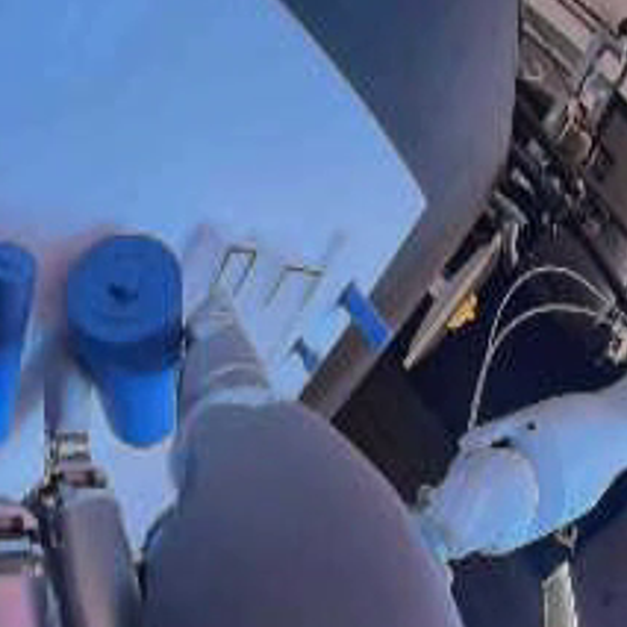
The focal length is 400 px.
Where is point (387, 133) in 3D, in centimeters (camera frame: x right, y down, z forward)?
(4.6, -8.2, 23.5)

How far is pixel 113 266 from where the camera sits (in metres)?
0.108

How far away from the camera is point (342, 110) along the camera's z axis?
183mm

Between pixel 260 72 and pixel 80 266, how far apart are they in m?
0.077

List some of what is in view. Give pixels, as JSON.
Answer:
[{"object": "blue cylinder", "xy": [125, 331]}]

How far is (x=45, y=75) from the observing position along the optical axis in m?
0.071

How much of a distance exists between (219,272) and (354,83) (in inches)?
3.74

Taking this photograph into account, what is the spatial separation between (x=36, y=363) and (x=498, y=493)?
409 millimetres

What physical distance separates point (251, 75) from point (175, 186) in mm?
39

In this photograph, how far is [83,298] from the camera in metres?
0.100

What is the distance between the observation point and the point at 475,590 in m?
1.768

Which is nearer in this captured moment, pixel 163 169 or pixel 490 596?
pixel 163 169

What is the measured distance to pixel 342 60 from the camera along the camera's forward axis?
164 mm

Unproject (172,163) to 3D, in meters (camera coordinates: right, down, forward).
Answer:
(-0.040, -0.039, 0.118)

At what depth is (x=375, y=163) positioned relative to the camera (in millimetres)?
242

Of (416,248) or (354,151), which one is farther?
(416,248)

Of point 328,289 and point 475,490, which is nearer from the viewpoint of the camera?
point 328,289

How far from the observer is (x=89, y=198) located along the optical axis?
0.320 ft
